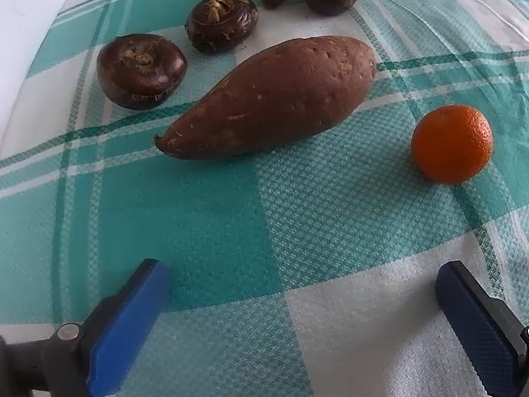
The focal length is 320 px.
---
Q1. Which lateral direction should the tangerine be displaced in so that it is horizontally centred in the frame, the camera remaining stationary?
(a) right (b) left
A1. (b)

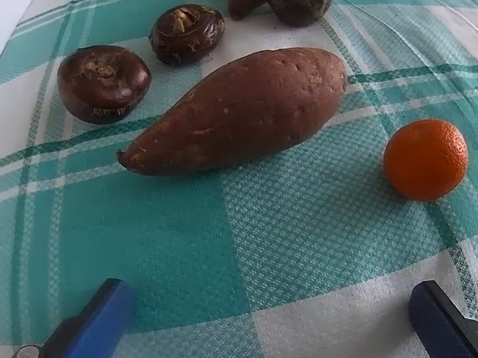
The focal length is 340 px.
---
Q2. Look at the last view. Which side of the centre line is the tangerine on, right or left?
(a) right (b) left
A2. (a)

